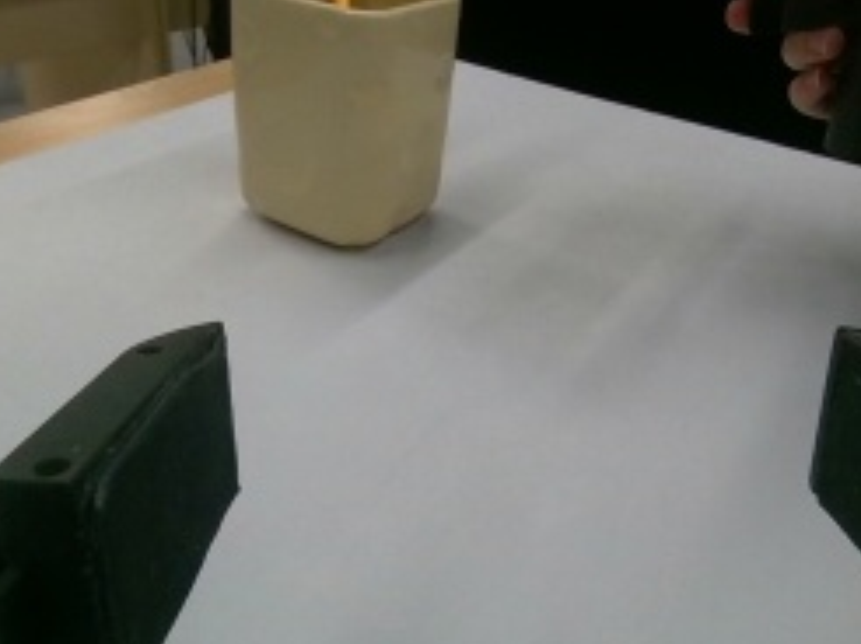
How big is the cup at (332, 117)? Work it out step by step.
Real size ≈ 10.5 cm
Edge pixels: (319, 240), (345, 7)
Apparent size = sqrt((345 - 319)^2 + (240 - 7)^2) = 234 px
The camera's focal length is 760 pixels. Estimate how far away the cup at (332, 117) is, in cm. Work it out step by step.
Depth = focal length * real size / apparent size = 760 * 10.5 / 234 = 34.1 cm
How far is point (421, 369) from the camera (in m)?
0.299
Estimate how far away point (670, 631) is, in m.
0.216
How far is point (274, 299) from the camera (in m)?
0.328
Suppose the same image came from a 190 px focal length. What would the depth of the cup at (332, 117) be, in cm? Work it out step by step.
Depth = focal length * real size / apparent size = 190 * 10.5 / 234 = 8.5 cm
